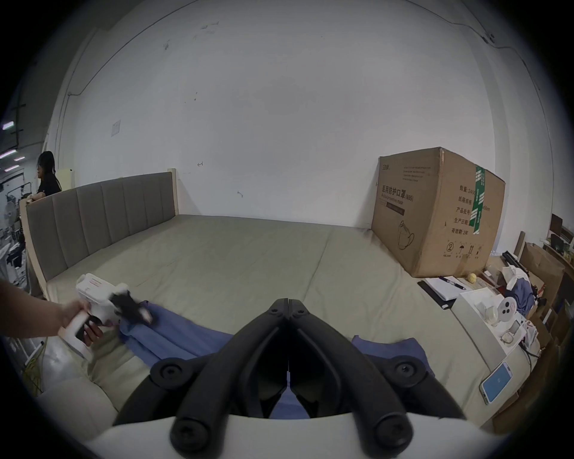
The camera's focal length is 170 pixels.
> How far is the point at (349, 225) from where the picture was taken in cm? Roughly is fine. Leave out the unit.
112
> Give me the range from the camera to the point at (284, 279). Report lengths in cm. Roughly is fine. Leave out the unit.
51
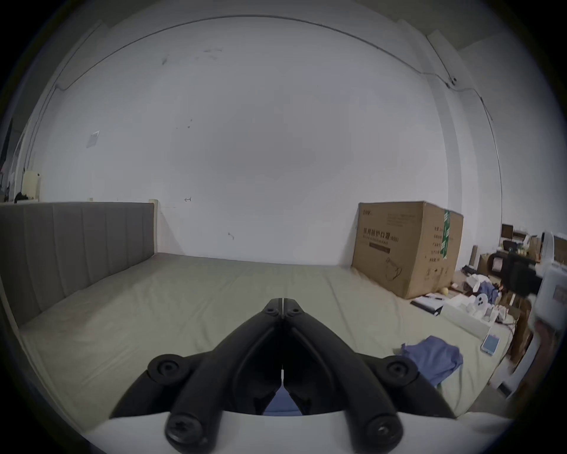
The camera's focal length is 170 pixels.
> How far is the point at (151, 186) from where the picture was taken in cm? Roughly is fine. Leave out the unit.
98
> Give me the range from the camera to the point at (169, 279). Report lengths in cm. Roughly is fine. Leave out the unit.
66
